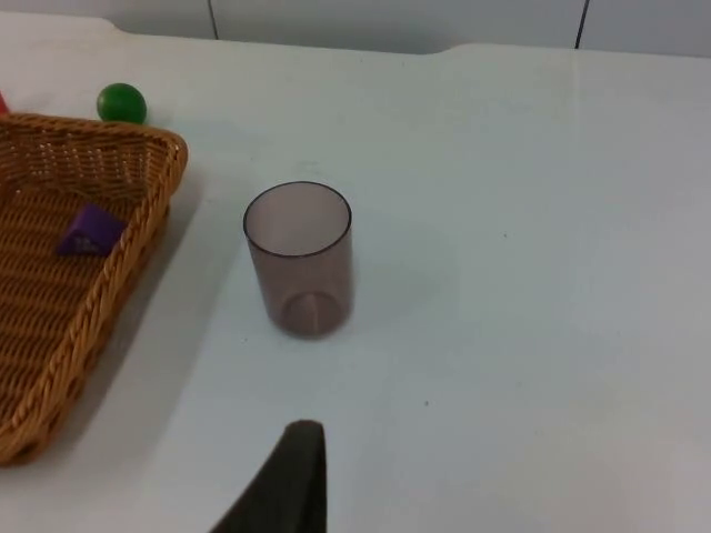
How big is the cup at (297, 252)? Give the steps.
Real span ≈ 10.6 cm
Opposite edges: (297, 182), (299, 335)
Apparent span = √((299 − 297)² + (335 − 182)²) = 153 px
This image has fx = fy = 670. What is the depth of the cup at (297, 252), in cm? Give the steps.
Depth = focal length × real span / apparent span = 670 × 10.6 / 153 = 46.4 cm
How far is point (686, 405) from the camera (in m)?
0.438
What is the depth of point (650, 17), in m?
0.699
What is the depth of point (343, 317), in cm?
47.7
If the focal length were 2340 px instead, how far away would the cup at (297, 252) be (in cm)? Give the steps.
Depth = focal length × real span / apparent span = 2340 × 10.6 / 153 = 162.1 cm
